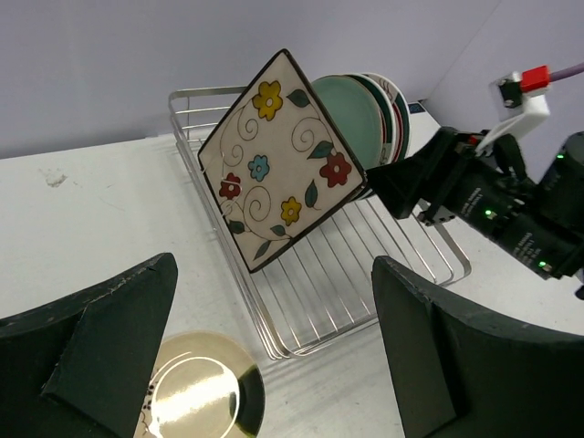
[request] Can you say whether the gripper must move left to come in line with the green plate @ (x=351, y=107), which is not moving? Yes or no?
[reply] No.
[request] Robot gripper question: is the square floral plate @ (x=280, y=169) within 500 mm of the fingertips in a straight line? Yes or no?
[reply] Yes.
